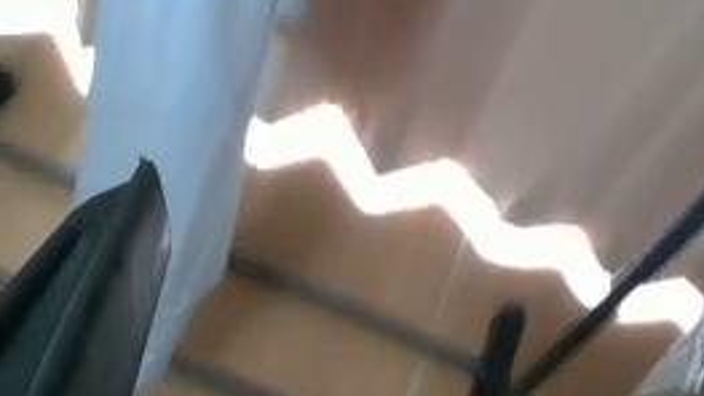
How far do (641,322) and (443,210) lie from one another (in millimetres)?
322

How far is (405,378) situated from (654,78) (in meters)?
0.458

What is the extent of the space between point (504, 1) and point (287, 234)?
15.45 inches

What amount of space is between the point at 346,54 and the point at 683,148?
0.429 meters

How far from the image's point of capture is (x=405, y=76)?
1.077m

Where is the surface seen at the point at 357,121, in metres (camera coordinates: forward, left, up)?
(1.164, -0.009, 0.101)

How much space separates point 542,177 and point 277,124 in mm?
367

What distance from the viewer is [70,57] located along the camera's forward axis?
1.167m

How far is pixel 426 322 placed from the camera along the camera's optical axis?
1.093 meters

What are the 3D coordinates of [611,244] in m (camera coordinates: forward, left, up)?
(1.196, -0.366, -0.066)

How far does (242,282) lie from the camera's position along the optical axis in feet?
3.488

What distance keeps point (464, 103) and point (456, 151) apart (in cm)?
9.5

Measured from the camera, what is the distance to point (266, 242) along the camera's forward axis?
43.02 inches

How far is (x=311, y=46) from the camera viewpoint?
107.1 cm

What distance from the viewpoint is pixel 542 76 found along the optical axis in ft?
3.348

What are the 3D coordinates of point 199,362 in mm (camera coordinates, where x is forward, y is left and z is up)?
(1002, 173, -189)

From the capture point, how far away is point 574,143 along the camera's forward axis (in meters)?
1.084

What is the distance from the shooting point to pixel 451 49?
40.17 inches
